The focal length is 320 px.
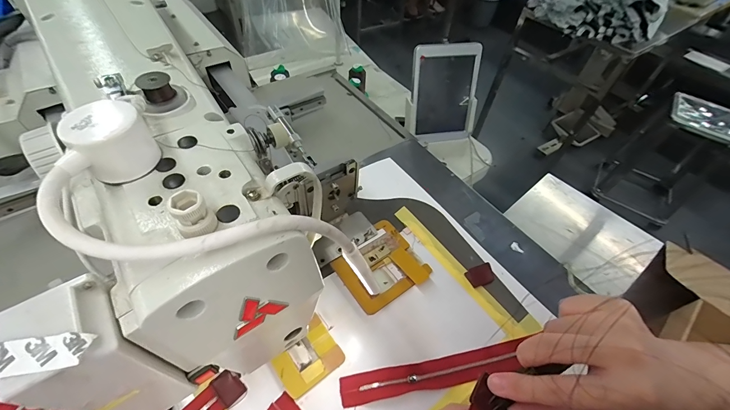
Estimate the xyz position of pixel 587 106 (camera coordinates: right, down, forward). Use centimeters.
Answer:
(154.8, -68.7, 223.4)

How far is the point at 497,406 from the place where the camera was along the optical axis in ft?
0.760

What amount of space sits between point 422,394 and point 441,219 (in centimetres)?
25.5

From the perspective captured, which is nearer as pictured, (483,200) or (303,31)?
(483,200)

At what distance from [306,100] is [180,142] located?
42.0 centimetres

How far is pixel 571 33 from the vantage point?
131.5cm

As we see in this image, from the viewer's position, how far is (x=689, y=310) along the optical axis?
2.229 feet

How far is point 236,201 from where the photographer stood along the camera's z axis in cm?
19.0

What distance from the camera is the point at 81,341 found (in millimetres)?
150

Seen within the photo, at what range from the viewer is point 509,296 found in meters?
0.446

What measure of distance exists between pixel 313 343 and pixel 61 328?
27.0 cm

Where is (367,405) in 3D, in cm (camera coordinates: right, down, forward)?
(0.3, 22.0, 35.2)

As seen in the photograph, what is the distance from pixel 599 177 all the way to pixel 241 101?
223.1 cm

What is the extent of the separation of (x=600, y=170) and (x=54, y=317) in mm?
2490

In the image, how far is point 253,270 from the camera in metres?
0.184

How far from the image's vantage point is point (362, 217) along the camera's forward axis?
49.8cm

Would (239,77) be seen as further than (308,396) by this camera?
Yes

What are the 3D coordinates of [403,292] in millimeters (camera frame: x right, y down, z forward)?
(53, 119, 435)

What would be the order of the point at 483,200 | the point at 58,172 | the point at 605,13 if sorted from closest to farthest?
the point at 58,172, the point at 483,200, the point at 605,13

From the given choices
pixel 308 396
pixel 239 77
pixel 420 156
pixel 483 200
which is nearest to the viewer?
pixel 308 396

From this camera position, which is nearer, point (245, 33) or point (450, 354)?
point (450, 354)

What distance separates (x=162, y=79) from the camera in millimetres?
238

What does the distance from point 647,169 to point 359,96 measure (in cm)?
221.9
